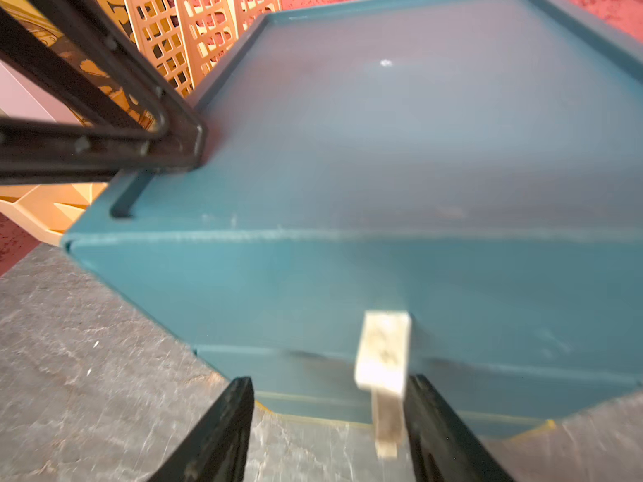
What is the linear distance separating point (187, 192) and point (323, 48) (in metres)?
0.11

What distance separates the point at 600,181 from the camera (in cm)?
6.2

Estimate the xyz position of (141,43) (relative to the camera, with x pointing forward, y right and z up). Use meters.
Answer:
(0.372, -0.243, 0.248)

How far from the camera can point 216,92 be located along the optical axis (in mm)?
126

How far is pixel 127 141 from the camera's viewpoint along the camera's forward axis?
79 millimetres

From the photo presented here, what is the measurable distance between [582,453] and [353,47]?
0.30 metres

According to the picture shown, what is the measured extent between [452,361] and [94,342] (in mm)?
378

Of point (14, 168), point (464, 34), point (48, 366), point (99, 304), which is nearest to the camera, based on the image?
point (14, 168)

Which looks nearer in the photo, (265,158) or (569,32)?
(265,158)

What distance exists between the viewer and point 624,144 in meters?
0.07

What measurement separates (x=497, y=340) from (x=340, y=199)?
66 millimetres

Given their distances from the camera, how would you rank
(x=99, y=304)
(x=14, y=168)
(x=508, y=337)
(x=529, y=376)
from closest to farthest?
(x=14, y=168), (x=508, y=337), (x=529, y=376), (x=99, y=304)

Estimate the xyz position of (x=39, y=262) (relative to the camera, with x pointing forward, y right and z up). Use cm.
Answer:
(41.3, -41.4, -2.9)

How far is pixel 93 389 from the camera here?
0.936 feet

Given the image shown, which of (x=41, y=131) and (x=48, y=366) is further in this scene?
(x=48, y=366)

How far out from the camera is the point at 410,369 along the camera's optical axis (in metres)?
0.11

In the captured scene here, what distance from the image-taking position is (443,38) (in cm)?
13.1

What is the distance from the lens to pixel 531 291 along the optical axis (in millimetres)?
68

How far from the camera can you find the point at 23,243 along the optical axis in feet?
1.51

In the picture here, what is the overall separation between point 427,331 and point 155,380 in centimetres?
29.6

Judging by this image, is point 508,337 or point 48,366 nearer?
point 508,337

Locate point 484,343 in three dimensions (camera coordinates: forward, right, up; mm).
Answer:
(90, 52, -31)

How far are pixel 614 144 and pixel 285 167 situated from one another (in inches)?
3.41
